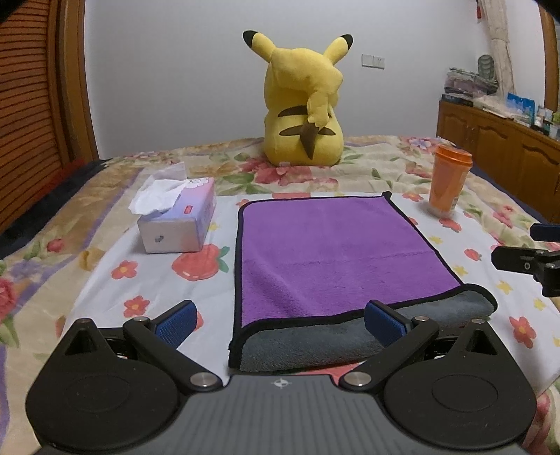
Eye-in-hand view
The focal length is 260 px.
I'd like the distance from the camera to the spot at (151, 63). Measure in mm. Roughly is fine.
1212mm

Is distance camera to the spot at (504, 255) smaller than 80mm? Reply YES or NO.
NO

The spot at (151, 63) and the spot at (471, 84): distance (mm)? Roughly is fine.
2121mm

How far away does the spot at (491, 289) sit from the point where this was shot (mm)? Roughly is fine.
277mm

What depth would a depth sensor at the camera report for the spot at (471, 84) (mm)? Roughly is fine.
1157mm

